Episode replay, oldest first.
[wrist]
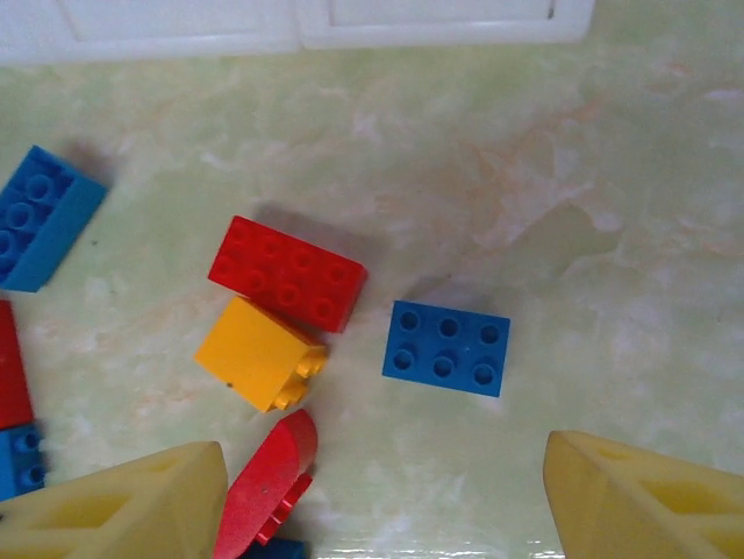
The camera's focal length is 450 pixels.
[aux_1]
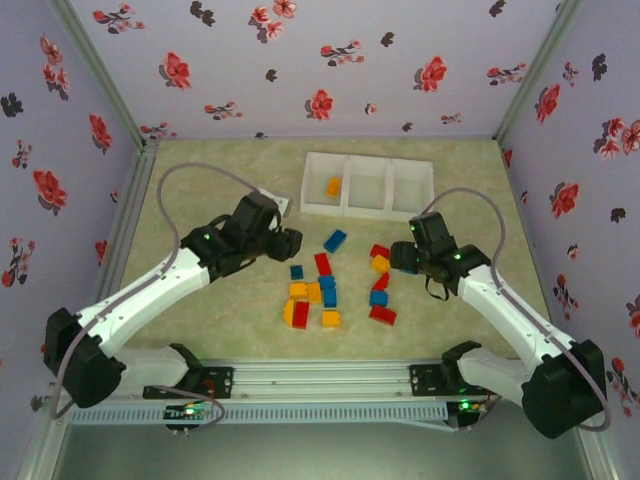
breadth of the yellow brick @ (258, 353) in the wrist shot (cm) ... 3.3
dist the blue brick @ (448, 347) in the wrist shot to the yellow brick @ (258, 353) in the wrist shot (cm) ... 7.6
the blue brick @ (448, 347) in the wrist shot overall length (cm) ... 4.8
